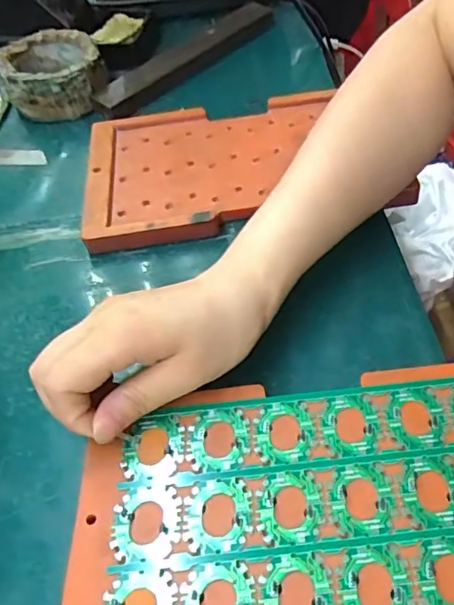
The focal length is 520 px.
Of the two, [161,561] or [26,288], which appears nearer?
[161,561]

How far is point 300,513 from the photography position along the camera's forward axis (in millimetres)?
237

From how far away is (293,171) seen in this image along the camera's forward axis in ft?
1.045

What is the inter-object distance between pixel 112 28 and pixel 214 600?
1.716 feet

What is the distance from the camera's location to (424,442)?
24.7 centimetres

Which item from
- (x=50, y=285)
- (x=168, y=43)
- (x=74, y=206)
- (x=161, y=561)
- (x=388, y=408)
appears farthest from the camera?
(x=168, y=43)

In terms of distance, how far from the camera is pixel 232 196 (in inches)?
15.67

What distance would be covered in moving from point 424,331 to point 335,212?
0.091 meters

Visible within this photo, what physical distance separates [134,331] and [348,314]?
0.138 meters

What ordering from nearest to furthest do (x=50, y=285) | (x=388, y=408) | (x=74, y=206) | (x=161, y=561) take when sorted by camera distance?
(x=161, y=561) < (x=388, y=408) < (x=50, y=285) < (x=74, y=206)

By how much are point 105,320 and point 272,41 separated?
42.5 cm

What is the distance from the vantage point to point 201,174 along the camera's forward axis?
419mm

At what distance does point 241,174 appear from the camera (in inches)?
16.21

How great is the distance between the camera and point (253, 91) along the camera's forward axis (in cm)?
59.1

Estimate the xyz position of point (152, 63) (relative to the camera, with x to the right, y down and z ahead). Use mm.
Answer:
(-62, -216, 523)

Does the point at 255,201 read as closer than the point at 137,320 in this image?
No

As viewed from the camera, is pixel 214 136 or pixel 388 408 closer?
pixel 388 408

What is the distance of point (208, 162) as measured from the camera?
1.392 feet

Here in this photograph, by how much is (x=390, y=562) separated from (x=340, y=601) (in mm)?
28

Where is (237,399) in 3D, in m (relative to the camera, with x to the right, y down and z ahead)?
(0.008, 0.055, 0.285)

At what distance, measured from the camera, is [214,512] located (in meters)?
0.246

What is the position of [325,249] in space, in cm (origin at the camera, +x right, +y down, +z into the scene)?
(6.2, -3.1, 31.9)

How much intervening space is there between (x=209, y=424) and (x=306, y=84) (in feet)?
1.500
